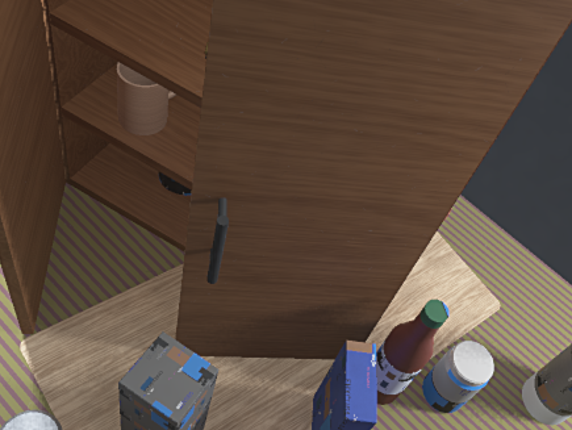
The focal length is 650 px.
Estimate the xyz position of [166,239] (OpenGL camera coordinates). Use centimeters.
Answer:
(-18.1, -3.8, -100.9)

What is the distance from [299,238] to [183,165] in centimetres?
26.8

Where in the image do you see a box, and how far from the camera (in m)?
(165, 401), 0.672 m

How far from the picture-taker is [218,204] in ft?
2.019

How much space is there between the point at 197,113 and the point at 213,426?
427mm

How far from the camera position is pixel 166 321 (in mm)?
937

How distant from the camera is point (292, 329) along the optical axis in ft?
2.809

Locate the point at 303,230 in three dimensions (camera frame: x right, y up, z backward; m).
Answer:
(0.018, -0.016, -0.668)

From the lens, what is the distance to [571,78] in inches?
97.14

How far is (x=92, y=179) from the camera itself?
1.034 meters

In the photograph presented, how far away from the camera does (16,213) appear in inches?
29.07

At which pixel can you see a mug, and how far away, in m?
[141, 103], 0.848 m

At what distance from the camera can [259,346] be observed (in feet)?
2.937

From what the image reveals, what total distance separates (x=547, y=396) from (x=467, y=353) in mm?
154

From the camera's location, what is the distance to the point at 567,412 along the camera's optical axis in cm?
90.1
